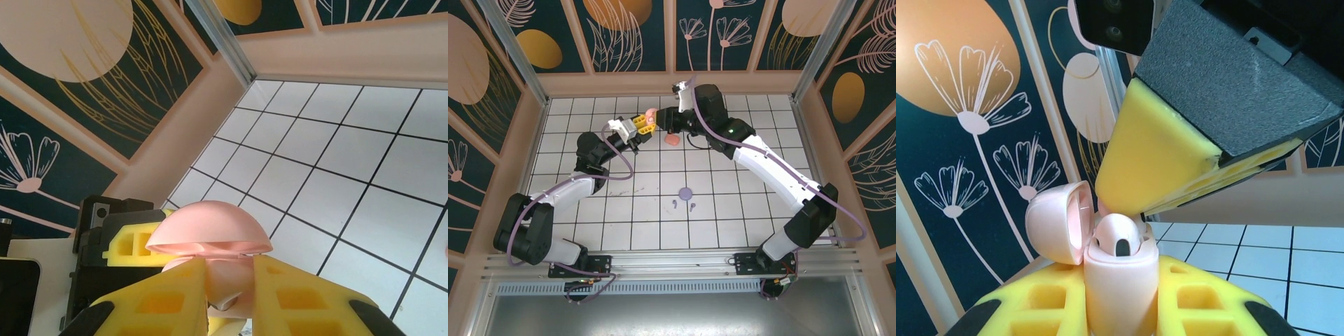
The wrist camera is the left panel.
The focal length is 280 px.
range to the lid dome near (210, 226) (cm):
9
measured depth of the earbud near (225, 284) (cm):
8
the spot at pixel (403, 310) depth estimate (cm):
33
